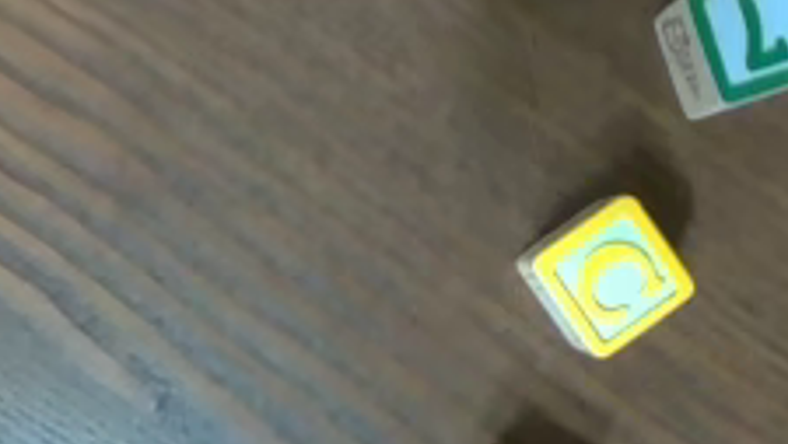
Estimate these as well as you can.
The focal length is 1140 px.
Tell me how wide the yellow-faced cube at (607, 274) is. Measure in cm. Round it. My estimate is 3 centimetres.
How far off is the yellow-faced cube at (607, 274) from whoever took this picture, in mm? The camera is 275 millimetres from the yellow-faced cube at (607, 274).
